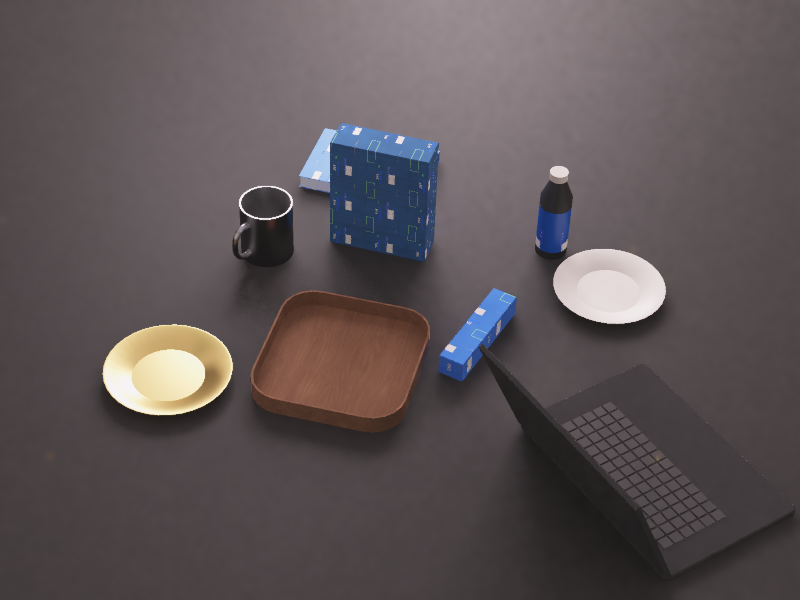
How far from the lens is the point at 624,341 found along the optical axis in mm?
2678

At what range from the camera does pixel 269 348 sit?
2.637 meters

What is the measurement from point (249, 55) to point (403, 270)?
26.52 inches

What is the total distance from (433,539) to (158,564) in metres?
0.379

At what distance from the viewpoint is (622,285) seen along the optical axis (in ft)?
9.085

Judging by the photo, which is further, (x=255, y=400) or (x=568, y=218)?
(x=568, y=218)

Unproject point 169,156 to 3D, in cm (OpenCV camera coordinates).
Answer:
(-40.4, -25.2, 299.7)

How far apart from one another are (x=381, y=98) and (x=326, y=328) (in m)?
0.628

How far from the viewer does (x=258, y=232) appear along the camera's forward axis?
8.982ft

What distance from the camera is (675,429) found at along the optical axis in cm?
252.3

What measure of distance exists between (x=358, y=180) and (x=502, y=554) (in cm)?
69.2

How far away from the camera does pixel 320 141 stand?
300.1cm

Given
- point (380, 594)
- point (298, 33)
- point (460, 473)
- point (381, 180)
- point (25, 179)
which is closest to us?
point (380, 594)

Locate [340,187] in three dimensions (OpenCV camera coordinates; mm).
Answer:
(-96, -181, 2753)

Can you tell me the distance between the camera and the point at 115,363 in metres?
2.593

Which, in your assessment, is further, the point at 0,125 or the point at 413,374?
the point at 0,125

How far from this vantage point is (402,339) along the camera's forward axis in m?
2.664
